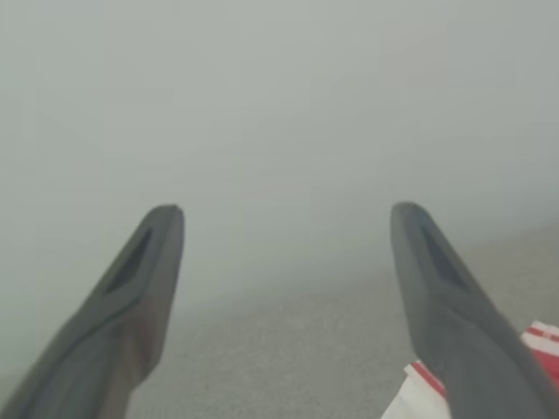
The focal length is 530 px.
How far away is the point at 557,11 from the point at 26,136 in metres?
0.524

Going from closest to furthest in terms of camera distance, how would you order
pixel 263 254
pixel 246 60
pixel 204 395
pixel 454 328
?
pixel 454 328 → pixel 204 395 → pixel 246 60 → pixel 263 254

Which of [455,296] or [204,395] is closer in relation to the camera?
[455,296]

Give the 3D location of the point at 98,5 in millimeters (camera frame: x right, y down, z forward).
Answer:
(-160, -181, 462)

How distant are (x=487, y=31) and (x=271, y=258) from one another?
1.042 ft

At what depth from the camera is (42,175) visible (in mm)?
526

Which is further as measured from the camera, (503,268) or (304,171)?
(304,171)

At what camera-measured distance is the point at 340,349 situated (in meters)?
0.357

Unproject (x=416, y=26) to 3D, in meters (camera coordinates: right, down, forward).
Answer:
(0.129, -0.173, 0.479)

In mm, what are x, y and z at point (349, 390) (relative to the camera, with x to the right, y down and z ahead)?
(42, 109, 321)

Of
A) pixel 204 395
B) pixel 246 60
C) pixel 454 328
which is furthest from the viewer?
pixel 246 60

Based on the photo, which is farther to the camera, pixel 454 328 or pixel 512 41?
pixel 512 41

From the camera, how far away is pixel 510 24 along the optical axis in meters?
0.482

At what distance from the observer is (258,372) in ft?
1.185

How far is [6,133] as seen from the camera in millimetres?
508

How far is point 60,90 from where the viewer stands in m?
0.492

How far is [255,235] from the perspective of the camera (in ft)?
1.838

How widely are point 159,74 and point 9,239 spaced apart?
9.36 inches

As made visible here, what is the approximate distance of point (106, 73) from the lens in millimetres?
487

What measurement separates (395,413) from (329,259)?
0.288 metres

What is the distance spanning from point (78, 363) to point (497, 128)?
0.526 meters

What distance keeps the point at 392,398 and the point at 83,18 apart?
40.2 centimetres

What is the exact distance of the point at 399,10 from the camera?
47.2 cm
